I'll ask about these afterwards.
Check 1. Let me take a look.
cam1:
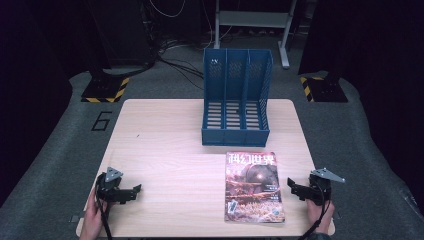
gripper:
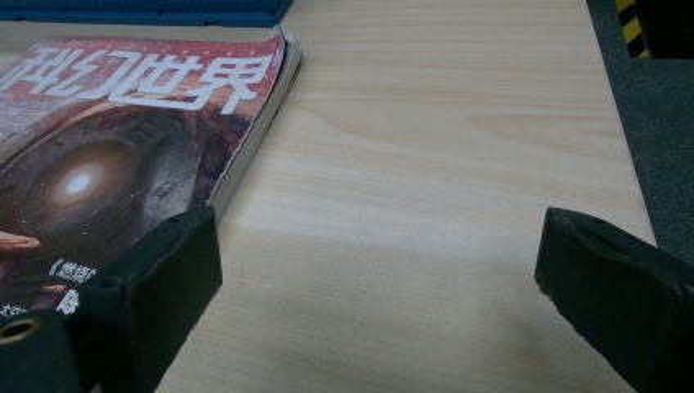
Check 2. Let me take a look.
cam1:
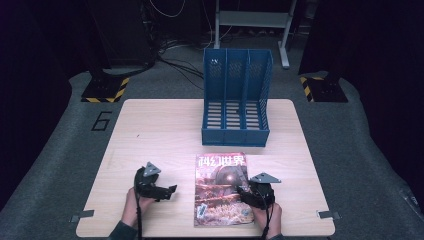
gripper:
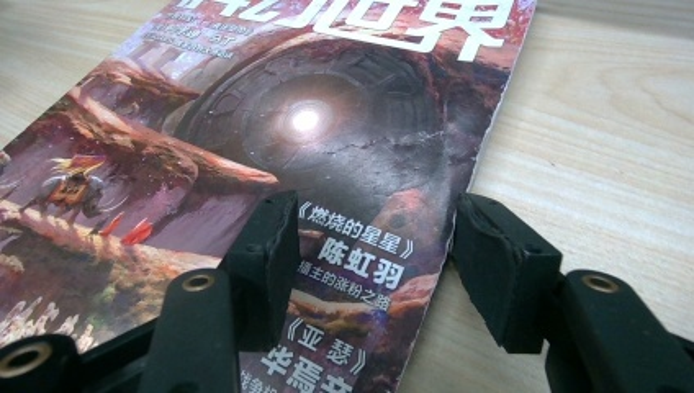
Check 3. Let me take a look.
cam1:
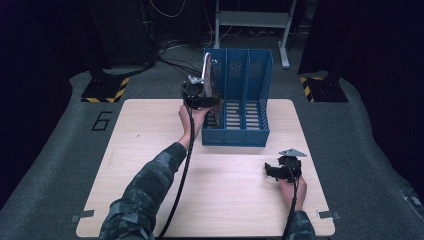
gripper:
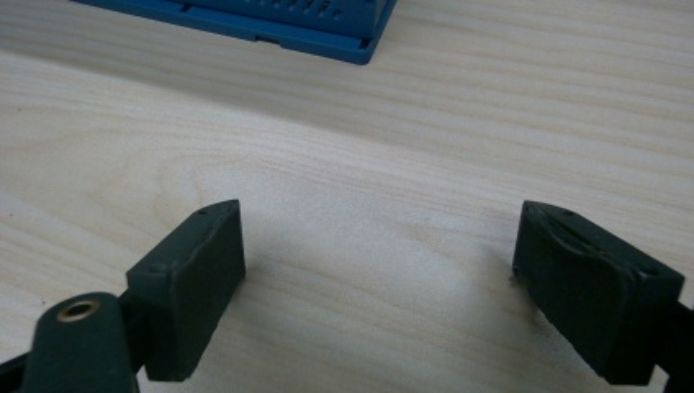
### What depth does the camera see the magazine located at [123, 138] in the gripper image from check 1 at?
roughly 16.6 cm

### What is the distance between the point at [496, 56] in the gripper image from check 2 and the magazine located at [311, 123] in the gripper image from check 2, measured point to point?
roughly 7.3 cm

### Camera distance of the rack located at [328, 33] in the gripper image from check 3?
roughly 14.9 cm

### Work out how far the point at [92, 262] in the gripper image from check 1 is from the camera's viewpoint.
roughly 12.9 cm

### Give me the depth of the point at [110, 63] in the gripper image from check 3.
roughly 14.9 cm

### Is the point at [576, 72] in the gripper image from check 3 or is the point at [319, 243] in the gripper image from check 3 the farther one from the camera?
the point at [576, 72] in the gripper image from check 3

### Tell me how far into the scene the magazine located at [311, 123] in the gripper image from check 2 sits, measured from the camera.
roughly 12.6 cm

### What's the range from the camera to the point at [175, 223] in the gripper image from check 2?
roughly 10.5 cm

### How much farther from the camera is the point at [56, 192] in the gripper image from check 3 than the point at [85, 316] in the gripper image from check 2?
2.5 cm

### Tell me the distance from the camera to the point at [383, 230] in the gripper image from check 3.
roughly 11.1 cm

